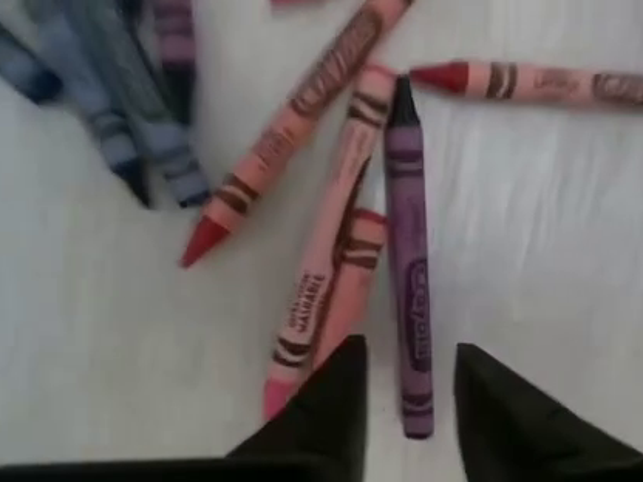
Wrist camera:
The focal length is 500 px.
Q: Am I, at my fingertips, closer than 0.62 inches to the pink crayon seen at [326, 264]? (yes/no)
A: no
